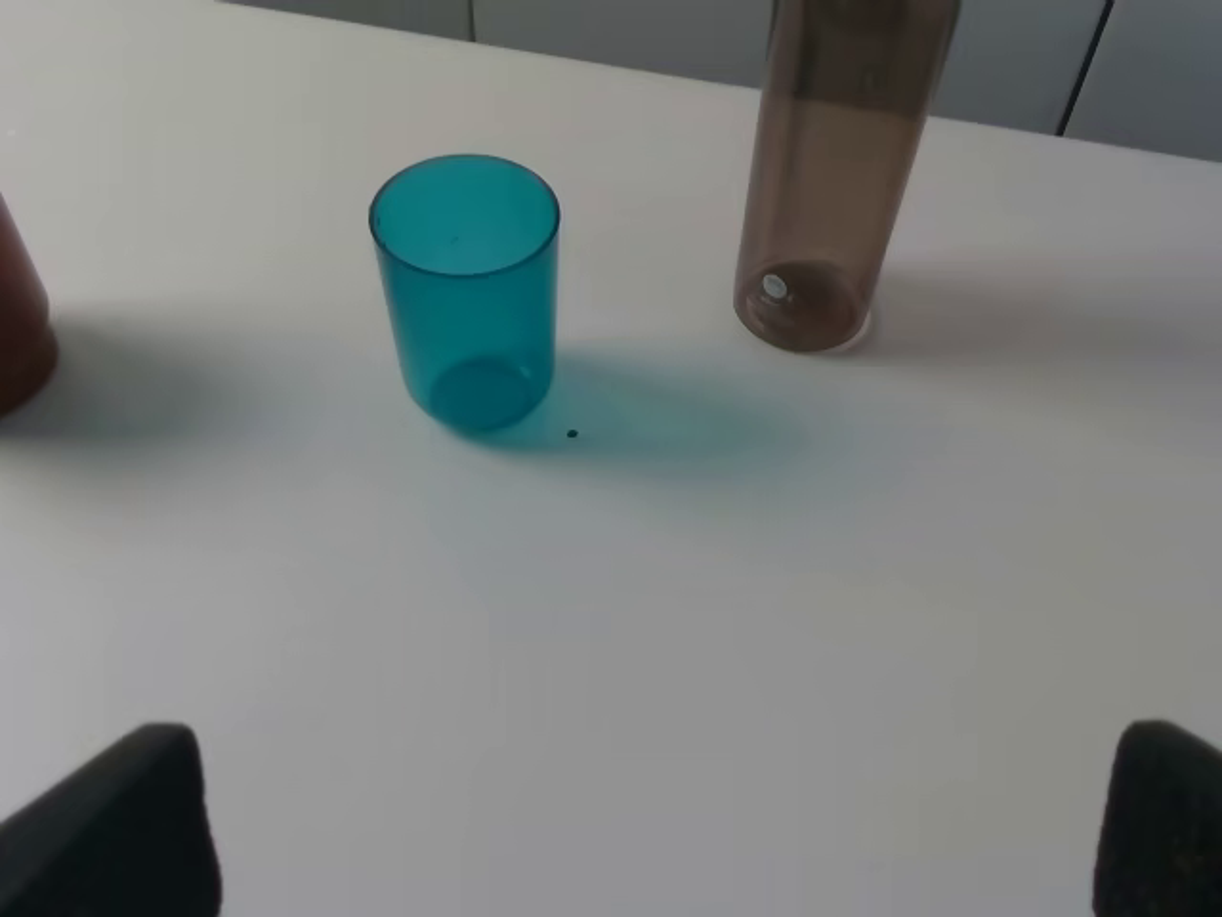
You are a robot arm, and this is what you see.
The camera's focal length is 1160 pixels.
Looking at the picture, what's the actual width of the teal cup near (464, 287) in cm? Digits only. 6.4
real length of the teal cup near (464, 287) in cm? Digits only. 11.1
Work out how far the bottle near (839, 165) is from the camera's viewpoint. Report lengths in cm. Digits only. 44.6
